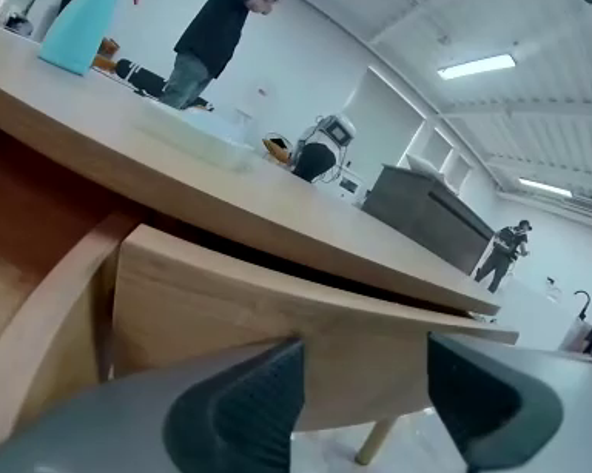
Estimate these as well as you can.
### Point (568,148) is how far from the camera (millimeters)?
Its depth is about 1691 millimeters.

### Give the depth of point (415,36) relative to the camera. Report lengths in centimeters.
It's roughly 214 centimeters from the lens.

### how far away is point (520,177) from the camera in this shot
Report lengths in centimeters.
Maybe 299 centimeters.

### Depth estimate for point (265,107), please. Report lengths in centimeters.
Point (265,107) sits about 301 centimeters away.

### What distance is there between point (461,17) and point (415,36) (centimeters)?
The distance is about 82 centimeters.

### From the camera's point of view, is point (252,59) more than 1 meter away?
Yes

